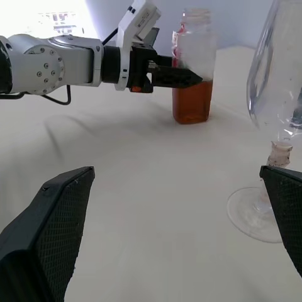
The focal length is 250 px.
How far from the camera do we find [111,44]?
1.137 ft

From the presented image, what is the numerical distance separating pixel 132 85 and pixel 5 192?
0.666 ft

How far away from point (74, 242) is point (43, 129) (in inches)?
13.76

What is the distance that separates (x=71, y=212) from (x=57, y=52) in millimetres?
259

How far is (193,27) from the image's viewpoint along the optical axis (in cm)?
32.1

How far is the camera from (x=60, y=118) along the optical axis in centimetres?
42.1

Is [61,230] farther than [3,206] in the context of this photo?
No

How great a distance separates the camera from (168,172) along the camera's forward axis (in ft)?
0.945

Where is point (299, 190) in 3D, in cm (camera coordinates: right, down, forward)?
(4.8, 1.3, 7.7)

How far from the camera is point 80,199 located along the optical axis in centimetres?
8.6

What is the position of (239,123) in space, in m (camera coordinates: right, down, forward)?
(0.137, -0.042, 0.375)

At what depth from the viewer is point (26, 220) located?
0.207 feet

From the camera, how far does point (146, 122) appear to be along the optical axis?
1.295ft

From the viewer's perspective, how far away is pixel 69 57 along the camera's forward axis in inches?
11.51

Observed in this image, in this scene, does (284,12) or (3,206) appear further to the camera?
(3,206)

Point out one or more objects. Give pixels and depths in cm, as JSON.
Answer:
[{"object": "drink", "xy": [192, 102], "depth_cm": 36.8}]

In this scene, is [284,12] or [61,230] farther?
[284,12]

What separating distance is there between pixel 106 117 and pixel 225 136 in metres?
0.196
